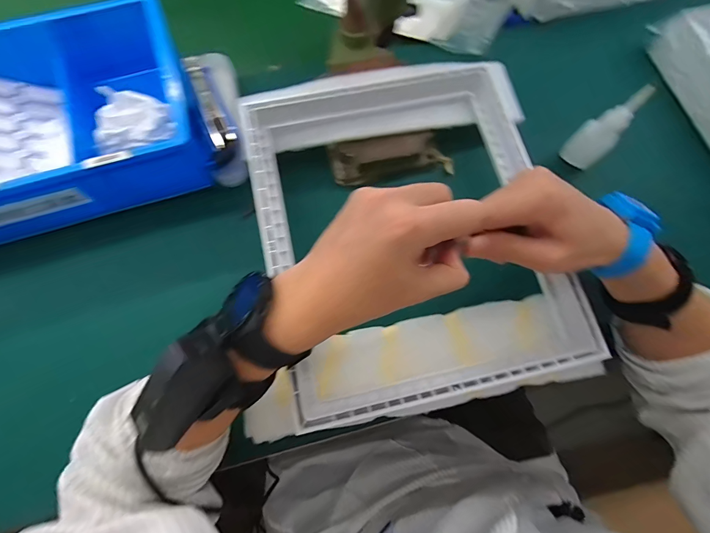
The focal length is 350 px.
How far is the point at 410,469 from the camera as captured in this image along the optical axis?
0.48m

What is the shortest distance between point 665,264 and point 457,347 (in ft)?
0.58

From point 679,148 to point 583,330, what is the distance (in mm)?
336

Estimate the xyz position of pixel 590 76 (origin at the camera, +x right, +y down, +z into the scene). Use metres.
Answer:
(0.342, -0.276, 0.504)

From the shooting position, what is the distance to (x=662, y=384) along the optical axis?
1.043 feet

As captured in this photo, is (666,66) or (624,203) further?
(666,66)

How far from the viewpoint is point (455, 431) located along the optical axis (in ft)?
1.75

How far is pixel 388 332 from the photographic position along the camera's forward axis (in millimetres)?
340

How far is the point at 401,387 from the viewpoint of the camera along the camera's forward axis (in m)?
0.32

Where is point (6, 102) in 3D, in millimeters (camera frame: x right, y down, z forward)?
(-387, -181, 385)

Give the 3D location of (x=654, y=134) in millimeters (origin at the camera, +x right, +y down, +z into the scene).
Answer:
(408, -179, 473)

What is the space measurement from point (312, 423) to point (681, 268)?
324mm

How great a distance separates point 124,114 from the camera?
391 mm

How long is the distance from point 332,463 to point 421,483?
0.15 metres

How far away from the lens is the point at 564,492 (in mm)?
502

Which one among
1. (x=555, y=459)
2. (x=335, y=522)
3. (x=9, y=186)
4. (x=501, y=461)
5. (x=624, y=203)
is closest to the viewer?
(x=624, y=203)

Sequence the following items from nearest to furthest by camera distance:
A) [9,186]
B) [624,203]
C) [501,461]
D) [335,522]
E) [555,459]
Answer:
[624,203] < [9,186] < [335,522] < [501,461] < [555,459]

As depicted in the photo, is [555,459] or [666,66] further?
[555,459]

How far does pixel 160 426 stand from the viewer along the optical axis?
19.7 cm

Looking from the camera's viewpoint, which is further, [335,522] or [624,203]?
[335,522]

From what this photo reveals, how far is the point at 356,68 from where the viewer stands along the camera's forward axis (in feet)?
1.36

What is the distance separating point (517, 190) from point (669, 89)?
0.41 metres

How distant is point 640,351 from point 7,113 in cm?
70.9
